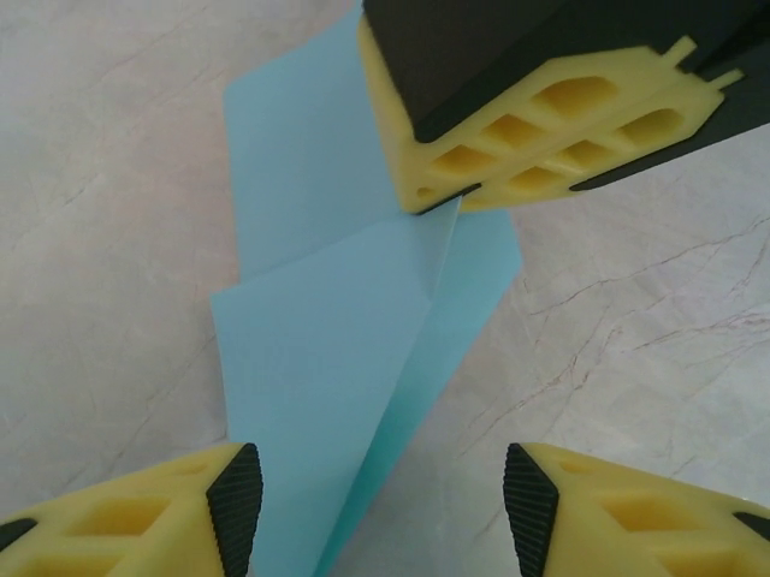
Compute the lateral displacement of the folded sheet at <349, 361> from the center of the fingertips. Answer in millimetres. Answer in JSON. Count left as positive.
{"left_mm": 9}
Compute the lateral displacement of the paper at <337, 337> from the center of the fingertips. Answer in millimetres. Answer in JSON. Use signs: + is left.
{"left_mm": 13}
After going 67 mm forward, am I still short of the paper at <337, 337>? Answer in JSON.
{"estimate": false}
